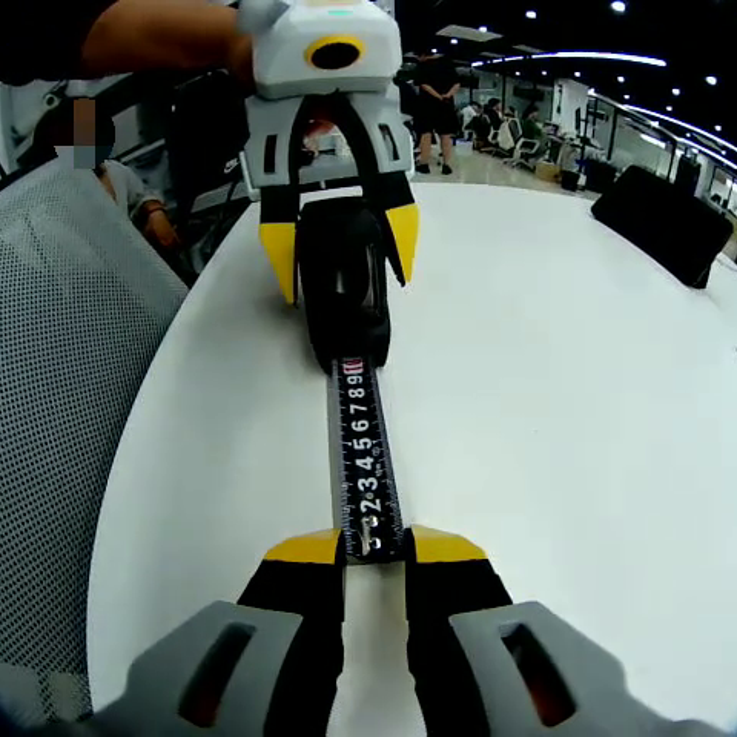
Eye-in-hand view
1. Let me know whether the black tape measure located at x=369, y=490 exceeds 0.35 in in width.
yes
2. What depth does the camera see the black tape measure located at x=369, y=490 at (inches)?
5.0 in
